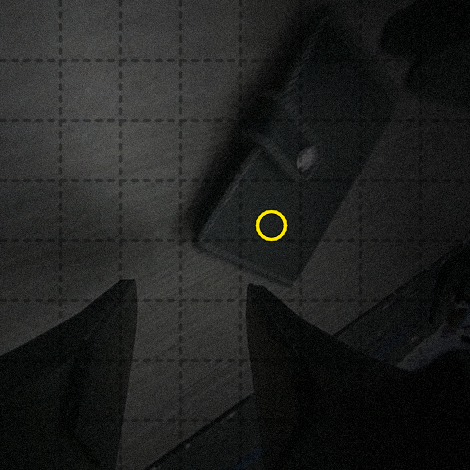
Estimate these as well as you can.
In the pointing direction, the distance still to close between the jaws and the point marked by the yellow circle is four centimetres.
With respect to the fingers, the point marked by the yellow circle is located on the right.
